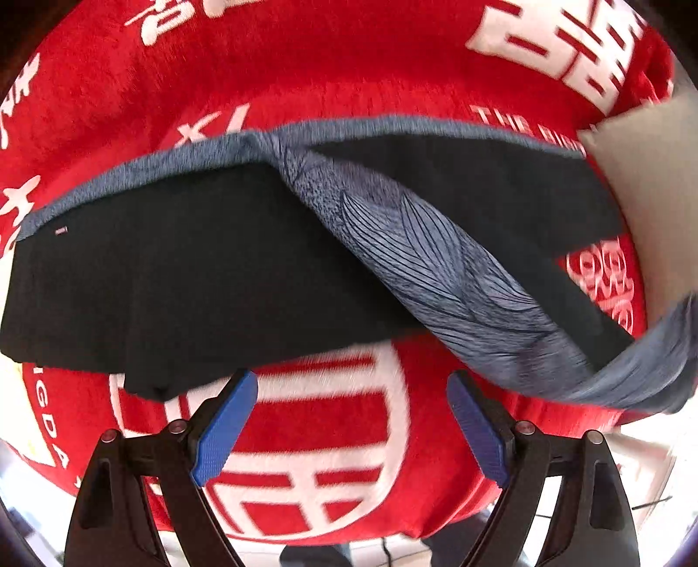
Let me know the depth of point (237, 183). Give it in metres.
I'd say 0.199 meters.
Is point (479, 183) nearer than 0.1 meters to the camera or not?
No.
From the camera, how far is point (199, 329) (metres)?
Depth: 0.174 meters.
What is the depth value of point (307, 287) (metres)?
The depth is 0.180 meters.
